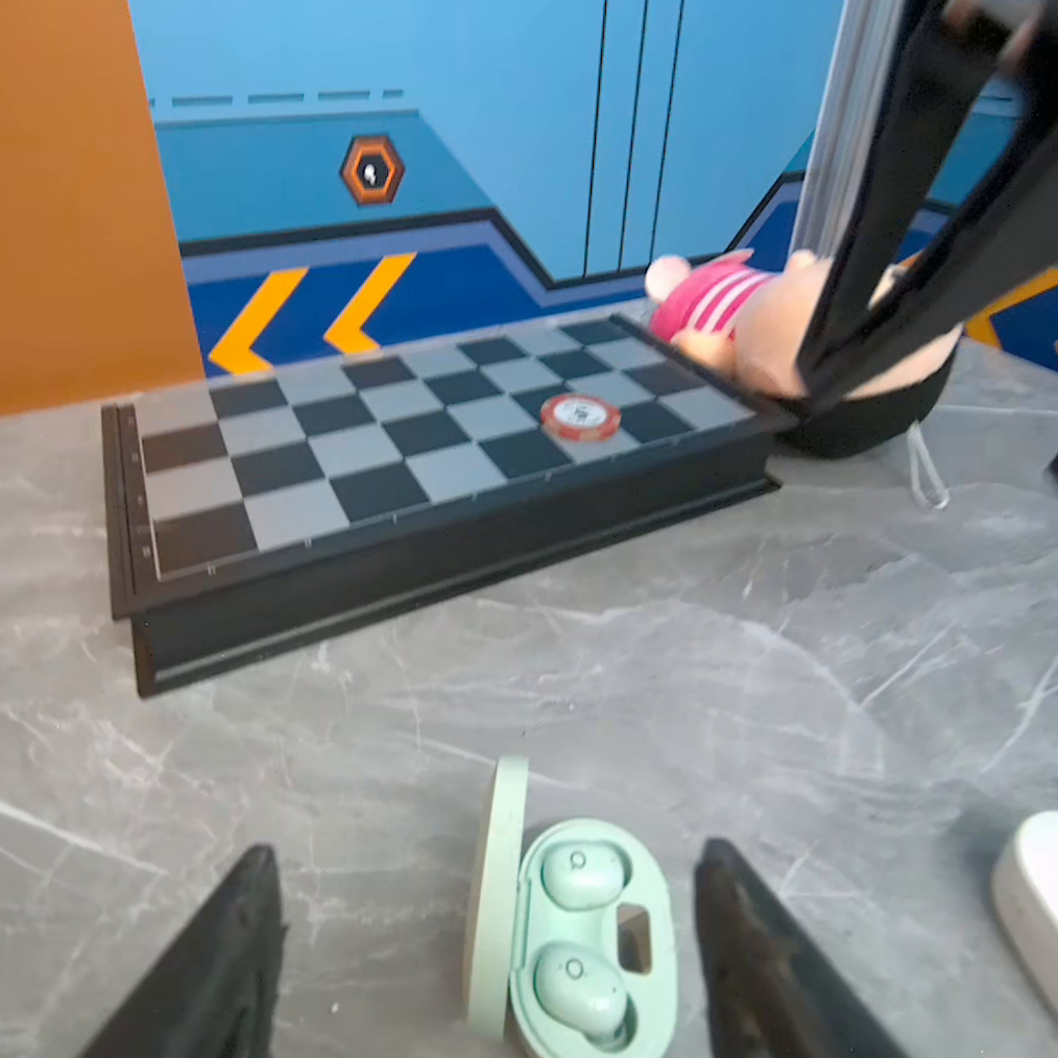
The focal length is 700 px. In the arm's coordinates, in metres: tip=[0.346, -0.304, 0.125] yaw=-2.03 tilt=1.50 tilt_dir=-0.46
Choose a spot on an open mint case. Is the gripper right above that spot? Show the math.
Open mint case: at (595, 962)
Going straight down, the gripper lands: below the picture
Offset right in the picture: about 0.030 m
Offset up in the picture: about 0.032 m
Picture right, in the arm's axes = (cos(yaw), sin(yaw)) = (cos(-2.03), sin(-2.03)) = (-0.443, -0.896)
Picture up, in the arm's axes = (-sin(yaw), cos(yaw)) = (0.896, -0.443)
Move = offset right * picture right + offset up * picture up = 0.030 * (-0.443, -0.896) + 0.032 * (0.896, -0.443) = (0.015, -0.041) m
Goal = tip + move = (0.346, -0.304) + (0.015, -0.041) = (0.361, -0.345) m
Length of the move = sqrt(0.015^2 + (-0.041)^2) = 0.044 m
Lined up (within 0.02 m)? 0.044 >= 0.02, so no
